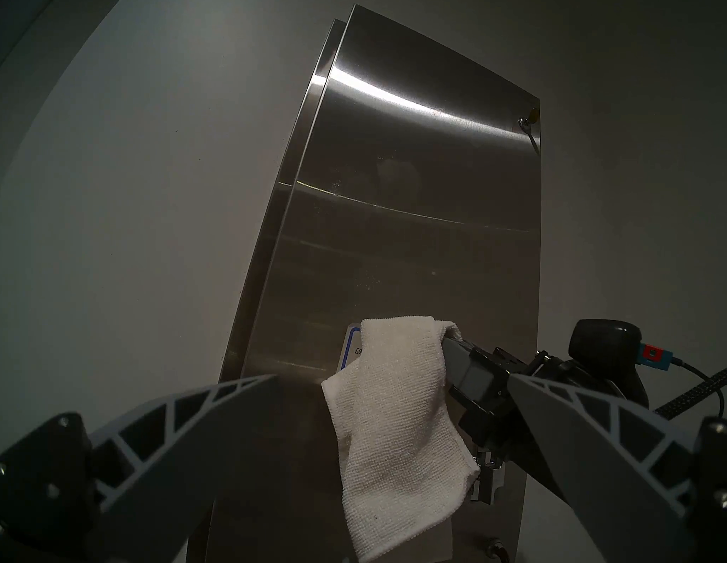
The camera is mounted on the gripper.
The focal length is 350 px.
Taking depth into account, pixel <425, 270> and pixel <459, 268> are 41 millimeters apart.
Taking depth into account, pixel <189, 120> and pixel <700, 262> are 745 millimeters apart.
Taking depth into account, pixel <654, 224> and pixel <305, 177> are 605 millimeters apart.
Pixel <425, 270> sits 349 millimeters from the camera.
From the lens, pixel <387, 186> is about 357 millimeters away.
